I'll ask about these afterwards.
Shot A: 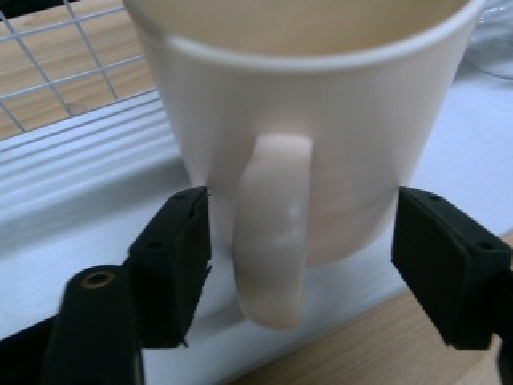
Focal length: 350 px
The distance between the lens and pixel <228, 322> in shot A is 12.5 centimeters.
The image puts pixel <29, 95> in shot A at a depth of 22.6 centimeters.
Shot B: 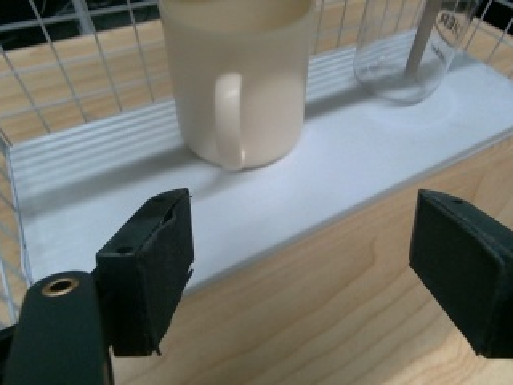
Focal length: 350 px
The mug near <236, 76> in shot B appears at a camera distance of 15.7 centimeters.
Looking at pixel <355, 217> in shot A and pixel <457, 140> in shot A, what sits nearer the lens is pixel <355, 217> in shot A.
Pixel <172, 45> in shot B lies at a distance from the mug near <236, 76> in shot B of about 4.4 centimeters.
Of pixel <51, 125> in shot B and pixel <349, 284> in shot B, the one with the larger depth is pixel <51, 125> in shot B.
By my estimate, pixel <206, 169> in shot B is 22.9 centimeters from the camera.
